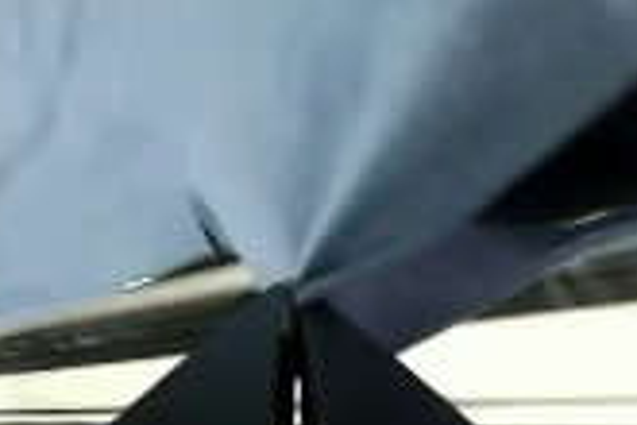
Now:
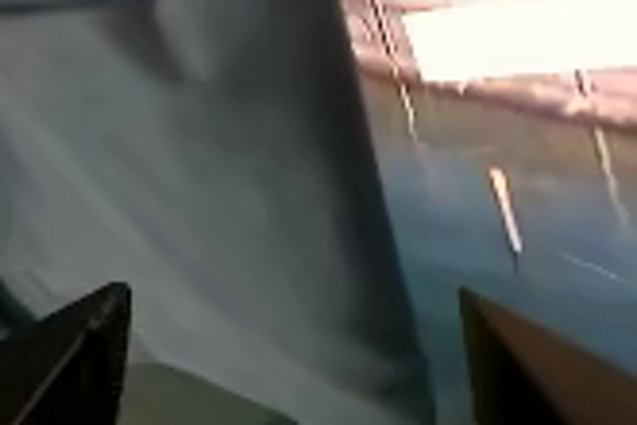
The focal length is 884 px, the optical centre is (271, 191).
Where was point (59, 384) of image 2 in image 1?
on the gripper
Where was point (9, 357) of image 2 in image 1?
on the gripper
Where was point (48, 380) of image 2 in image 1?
on the gripper
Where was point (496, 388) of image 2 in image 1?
on the gripper
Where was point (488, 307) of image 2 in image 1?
on the gripper
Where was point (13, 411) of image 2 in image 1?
on the gripper
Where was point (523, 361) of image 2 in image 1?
on the gripper
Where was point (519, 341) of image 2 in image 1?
on the gripper
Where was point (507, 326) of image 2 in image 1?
on the gripper
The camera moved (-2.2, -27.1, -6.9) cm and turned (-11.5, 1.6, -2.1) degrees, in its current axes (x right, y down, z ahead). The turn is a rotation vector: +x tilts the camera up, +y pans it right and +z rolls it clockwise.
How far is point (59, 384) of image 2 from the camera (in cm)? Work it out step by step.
Match in image 1: it moves with the camera, so can't triangulate
Depth by eye ≈ 13.0 cm
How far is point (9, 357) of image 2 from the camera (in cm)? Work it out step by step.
Match in image 1: it moves with the camera, so can't triangulate
Depth by eye ≈ 12.8 cm
